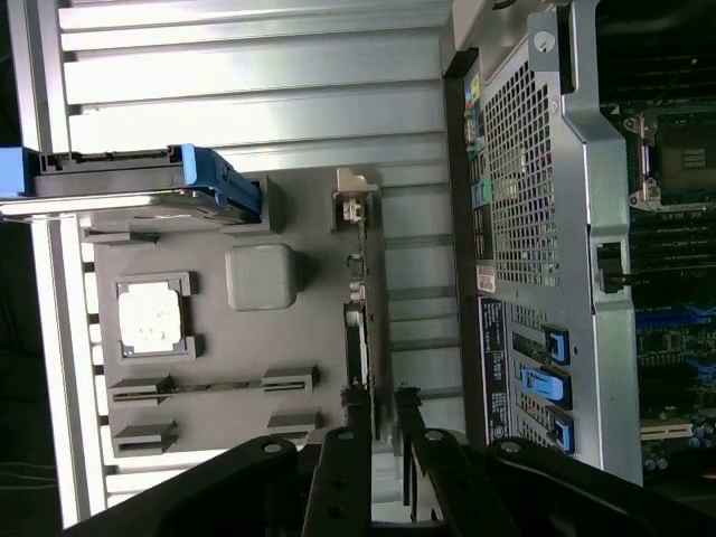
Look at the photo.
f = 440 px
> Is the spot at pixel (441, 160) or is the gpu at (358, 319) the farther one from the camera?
The spot at pixel (441, 160).
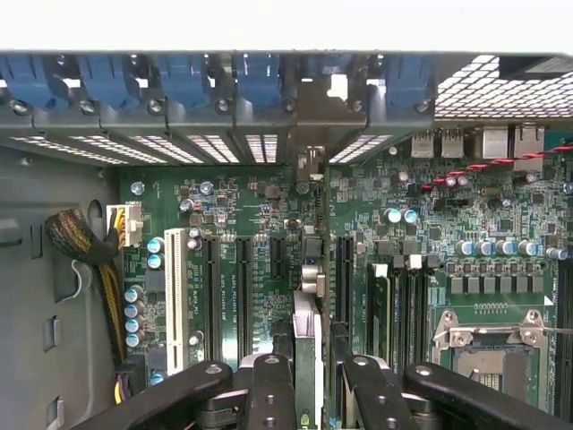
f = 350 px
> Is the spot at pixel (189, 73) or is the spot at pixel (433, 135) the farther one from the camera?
The spot at pixel (433, 135).
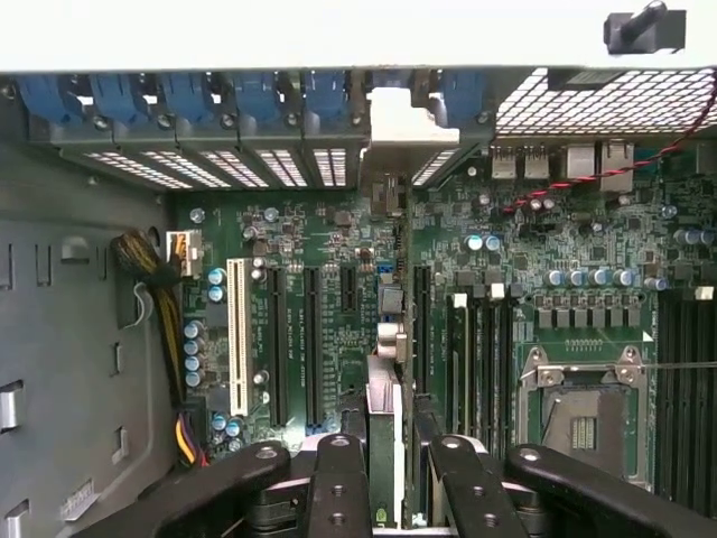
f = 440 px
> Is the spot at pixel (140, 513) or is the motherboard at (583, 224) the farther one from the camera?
The motherboard at (583, 224).
